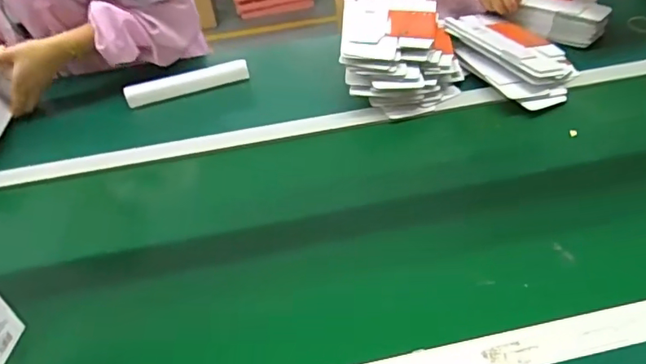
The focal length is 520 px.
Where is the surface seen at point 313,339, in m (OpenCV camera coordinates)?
(-0.011, 0.196, 0.664)

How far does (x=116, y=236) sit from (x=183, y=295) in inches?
21.71

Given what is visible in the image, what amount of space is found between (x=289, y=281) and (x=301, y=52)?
92.2 centimetres

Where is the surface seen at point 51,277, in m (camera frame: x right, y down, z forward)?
(-0.300, 0.106, 0.614)

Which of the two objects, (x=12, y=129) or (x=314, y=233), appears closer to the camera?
(x=314, y=233)

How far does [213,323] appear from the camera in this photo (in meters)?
0.65

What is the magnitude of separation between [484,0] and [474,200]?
1.559 feet

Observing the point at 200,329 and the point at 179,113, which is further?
the point at 179,113

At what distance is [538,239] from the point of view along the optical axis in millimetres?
609

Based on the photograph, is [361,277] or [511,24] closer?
[361,277]

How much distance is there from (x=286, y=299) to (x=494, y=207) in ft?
0.95

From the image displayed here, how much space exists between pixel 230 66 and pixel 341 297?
487 mm

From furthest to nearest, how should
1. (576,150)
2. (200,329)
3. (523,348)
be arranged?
(576,150)
(200,329)
(523,348)

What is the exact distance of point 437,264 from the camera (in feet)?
2.14

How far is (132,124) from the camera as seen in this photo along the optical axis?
3.070 feet

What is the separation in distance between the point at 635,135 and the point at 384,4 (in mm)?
477

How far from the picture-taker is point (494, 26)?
0.97 metres

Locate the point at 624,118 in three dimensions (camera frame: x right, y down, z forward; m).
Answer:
(0.492, -0.103, 0.816)

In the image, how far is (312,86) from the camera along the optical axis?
1.17 meters

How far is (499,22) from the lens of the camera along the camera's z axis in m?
0.97

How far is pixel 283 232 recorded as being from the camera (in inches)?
26.96

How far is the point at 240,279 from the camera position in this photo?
66.9cm

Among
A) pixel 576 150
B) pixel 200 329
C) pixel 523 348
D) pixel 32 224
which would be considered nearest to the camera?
pixel 523 348
